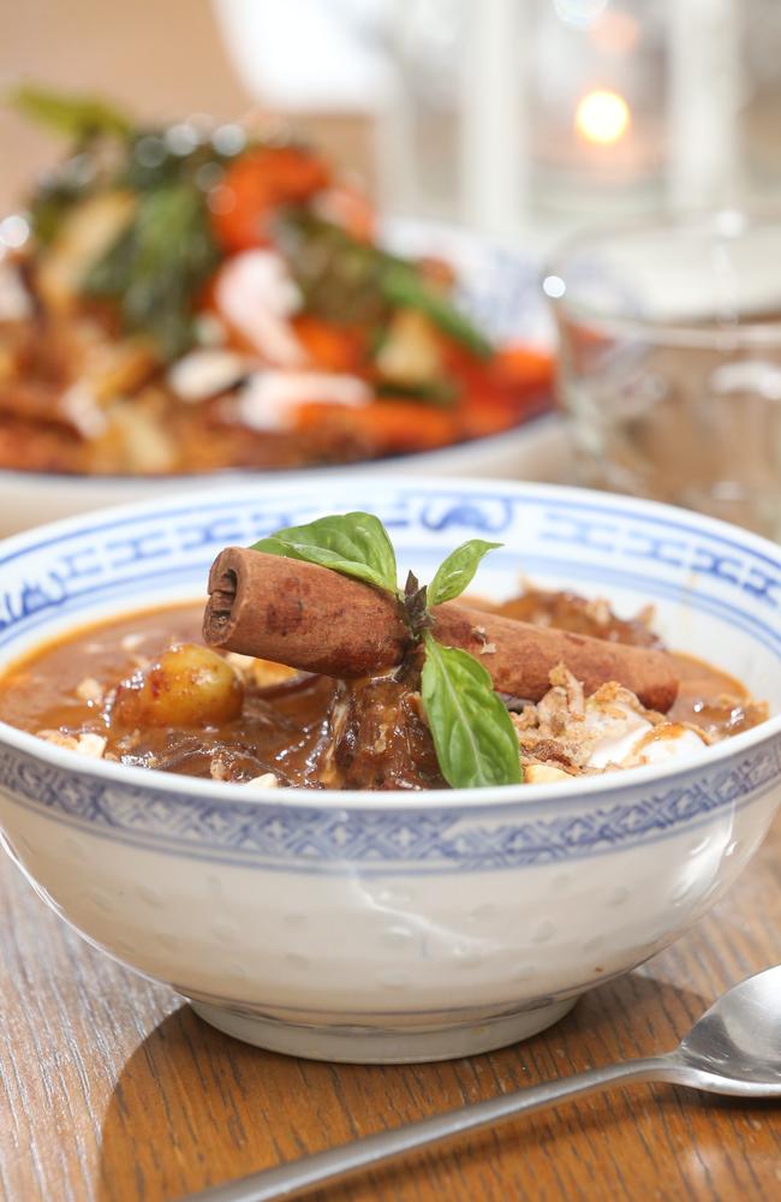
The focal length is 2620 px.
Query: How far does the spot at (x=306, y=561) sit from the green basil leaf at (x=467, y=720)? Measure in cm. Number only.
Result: 5.2
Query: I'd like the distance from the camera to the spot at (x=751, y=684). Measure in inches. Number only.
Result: 20.1
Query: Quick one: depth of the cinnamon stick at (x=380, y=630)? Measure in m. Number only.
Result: 0.466
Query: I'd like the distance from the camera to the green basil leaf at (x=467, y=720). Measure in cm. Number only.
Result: 43.6
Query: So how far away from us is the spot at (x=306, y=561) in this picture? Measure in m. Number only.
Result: 0.471
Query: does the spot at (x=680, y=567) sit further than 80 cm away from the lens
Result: no
